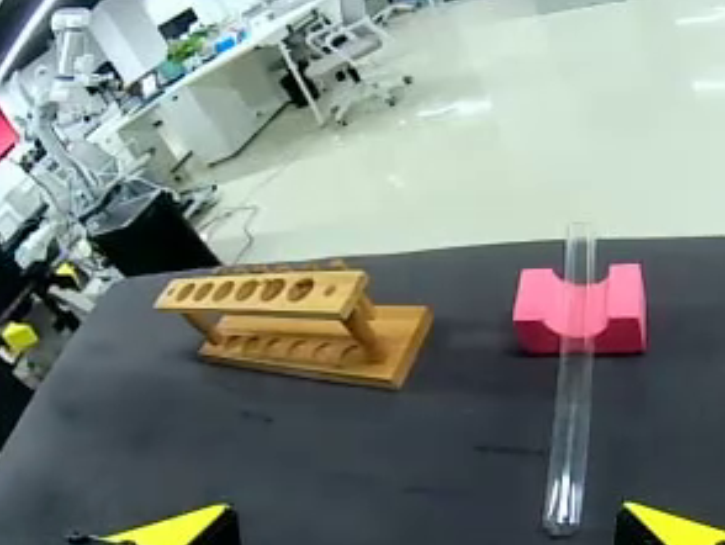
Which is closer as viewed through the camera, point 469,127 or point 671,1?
point 469,127

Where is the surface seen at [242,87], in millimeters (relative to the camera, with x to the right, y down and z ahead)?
(-982, -1480, 3924)

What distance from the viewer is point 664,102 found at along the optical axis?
6.310 ft

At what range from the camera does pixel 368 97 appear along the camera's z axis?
3378 millimetres

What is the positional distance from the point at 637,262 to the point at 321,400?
0.258 m

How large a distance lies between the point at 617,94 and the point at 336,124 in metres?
1.790

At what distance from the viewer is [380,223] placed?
2150 mm

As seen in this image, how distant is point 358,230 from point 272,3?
11.108 ft

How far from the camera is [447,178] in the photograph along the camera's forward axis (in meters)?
2.185

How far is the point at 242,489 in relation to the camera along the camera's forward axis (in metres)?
0.359

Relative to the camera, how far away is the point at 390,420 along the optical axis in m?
0.343

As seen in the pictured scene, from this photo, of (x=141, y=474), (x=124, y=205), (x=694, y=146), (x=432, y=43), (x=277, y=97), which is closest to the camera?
(x=141, y=474)

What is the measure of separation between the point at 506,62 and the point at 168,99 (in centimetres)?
250.5

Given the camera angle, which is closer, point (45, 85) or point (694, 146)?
point (694, 146)

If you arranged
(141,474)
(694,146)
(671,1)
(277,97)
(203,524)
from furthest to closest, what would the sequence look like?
1. (277,97)
2. (671,1)
3. (694,146)
4. (141,474)
5. (203,524)

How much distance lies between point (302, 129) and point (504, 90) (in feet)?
5.000

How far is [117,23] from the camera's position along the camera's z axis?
5.949 m

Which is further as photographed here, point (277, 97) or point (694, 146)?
point (277, 97)

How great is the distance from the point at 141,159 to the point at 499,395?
13.425 ft

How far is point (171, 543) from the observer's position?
8.2 cm

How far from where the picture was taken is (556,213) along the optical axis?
67.24 inches

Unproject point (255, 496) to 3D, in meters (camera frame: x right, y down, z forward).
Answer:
(-0.082, 0.159, 0.349)

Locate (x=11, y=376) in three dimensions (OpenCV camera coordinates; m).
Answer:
(-1.690, 0.422, 2.030)
